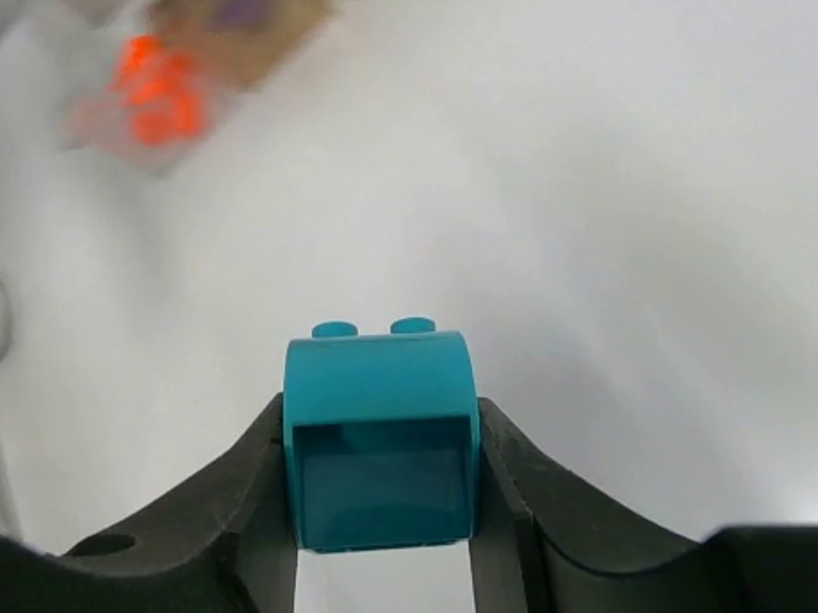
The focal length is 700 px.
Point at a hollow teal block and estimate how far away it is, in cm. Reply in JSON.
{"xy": [380, 407], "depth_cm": 11.5}
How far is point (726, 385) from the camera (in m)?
0.262
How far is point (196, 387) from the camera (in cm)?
38.8
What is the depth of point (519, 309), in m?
0.307
